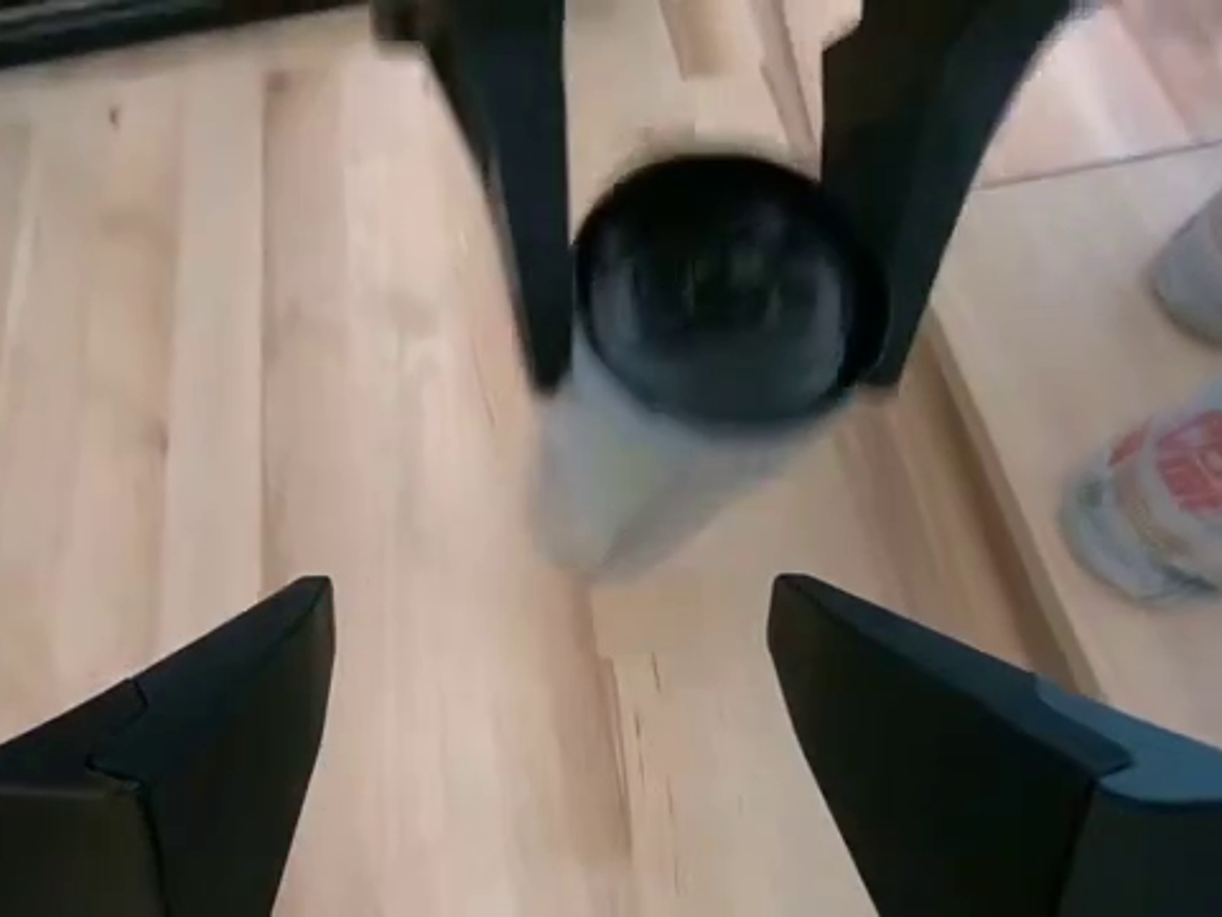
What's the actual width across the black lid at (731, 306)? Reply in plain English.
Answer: Just about 52 mm.
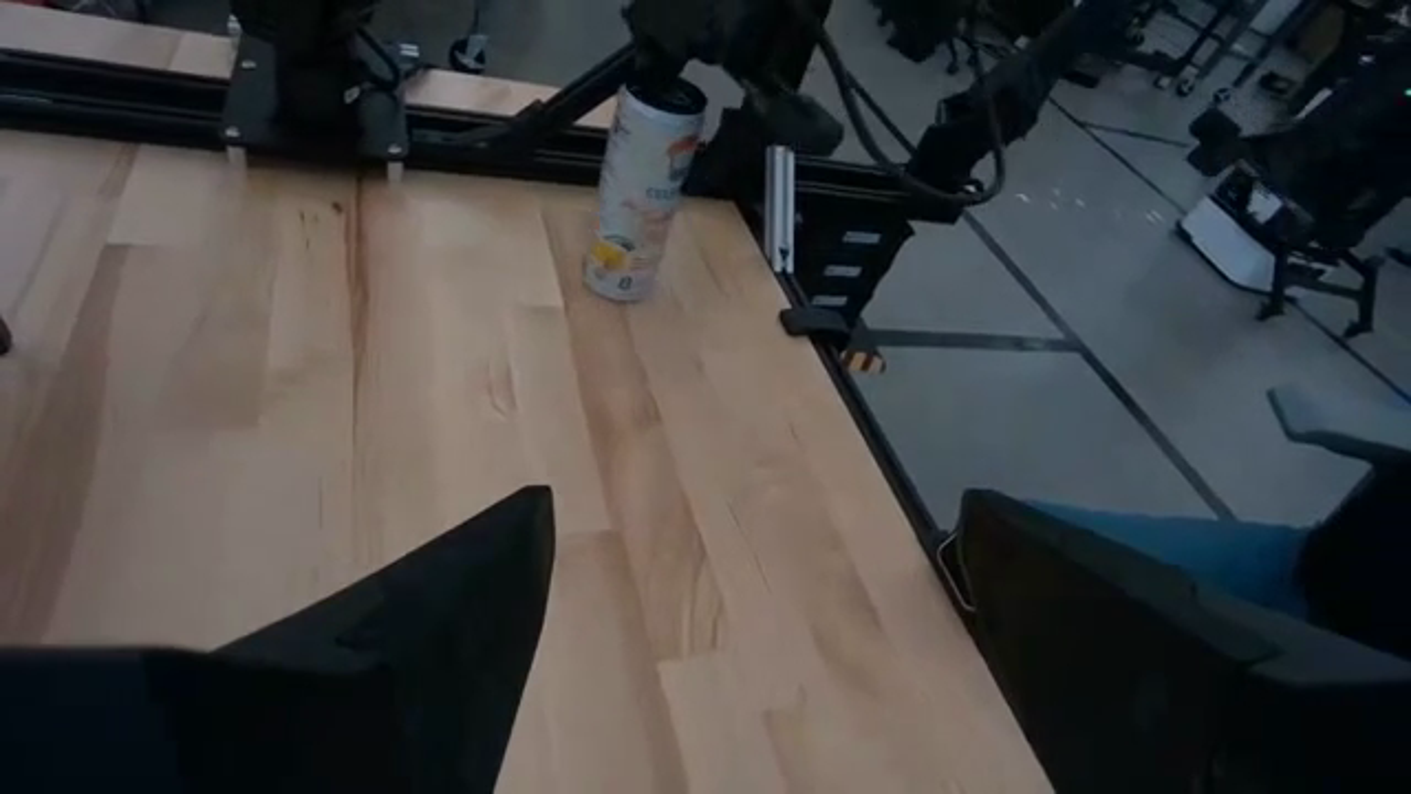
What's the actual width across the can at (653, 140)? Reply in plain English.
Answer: Just about 55 mm.
